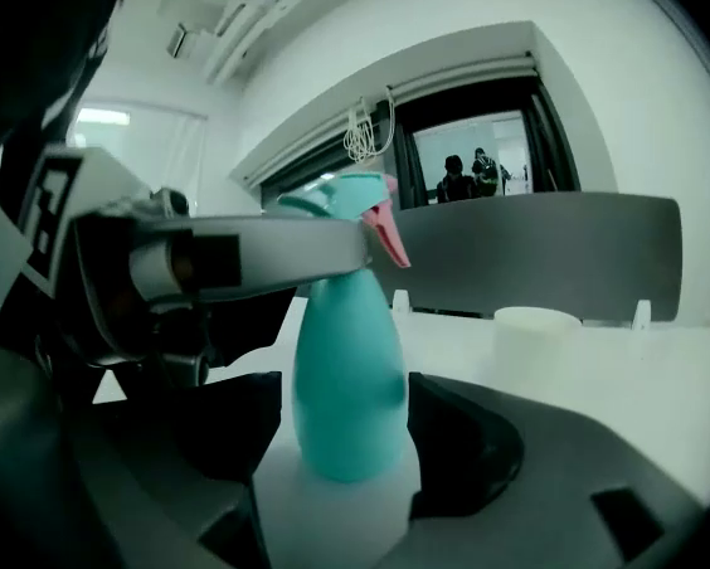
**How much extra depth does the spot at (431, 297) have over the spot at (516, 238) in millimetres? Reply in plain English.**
The spot at (431, 297) is farther from the camera than the spot at (516, 238) by 130 millimeters.

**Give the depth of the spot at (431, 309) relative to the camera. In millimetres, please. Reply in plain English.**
From where the picture was taken, the spot at (431, 309) is about 438 millimeters away.

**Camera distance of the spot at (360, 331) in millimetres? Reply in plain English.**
The spot at (360, 331) lies at roughly 82 millimeters from the camera.

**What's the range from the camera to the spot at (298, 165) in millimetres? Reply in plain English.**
The picture puts the spot at (298, 165) at a depth of 1352 millimeters.

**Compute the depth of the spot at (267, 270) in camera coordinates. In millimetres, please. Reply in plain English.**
From where the picture was taken, the spot at (267, 270) is about 67 millimeters away.

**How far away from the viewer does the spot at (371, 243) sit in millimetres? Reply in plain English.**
By my estimate, the spot at (371, 243) is 499 millimeters from the camera.

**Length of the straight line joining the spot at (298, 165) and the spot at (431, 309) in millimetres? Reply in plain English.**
Straight-line distance, the spot at (298, 165) to the spot at (431, 309): 1510 millimeters.

